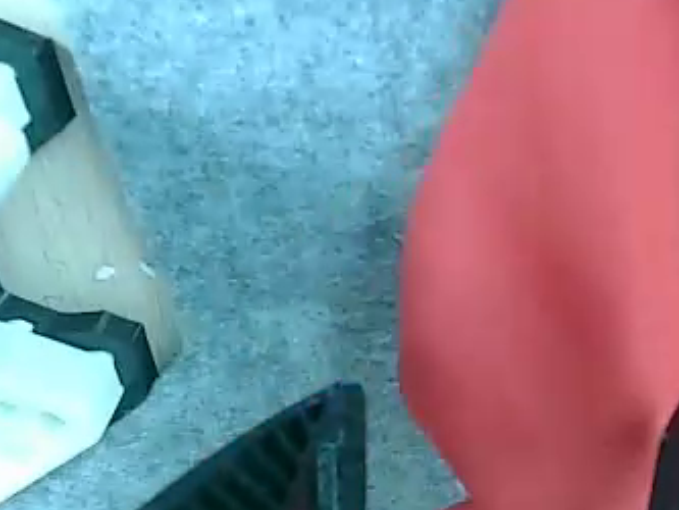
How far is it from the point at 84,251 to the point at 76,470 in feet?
0.168

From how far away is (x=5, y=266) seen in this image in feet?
0.573

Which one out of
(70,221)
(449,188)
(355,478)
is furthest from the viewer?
(70,221)

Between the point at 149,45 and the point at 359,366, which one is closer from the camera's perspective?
the point at 149,45

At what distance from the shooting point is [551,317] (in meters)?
0.149

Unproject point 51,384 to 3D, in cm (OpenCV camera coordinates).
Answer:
(-5.1, 2.3, 16.9)

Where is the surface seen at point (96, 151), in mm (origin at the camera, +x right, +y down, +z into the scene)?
(-41, -17, 160)

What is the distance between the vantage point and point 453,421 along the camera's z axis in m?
0.161

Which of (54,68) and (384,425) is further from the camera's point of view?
(384,425)

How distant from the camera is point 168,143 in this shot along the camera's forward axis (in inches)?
6.06

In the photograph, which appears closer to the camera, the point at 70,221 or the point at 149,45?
the point at 149,45

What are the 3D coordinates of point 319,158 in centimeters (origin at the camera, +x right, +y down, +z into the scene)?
(-0.3, -1.6, 15.4)

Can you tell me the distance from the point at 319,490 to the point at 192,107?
2.57 inches

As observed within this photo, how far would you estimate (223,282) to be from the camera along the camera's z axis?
168 millimetres

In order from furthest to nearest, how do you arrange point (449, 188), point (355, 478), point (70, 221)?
point (70, 221) → point (449, 188) → point (355, 478)

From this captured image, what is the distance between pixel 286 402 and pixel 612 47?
92 mm

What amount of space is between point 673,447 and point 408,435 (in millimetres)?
74

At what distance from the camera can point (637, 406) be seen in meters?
0.147

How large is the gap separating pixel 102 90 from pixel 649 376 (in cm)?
9.8

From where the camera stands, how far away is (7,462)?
17.1 centimetres

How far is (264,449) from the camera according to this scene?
11.5cm

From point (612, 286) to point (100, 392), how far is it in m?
0.094

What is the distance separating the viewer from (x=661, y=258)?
139mm
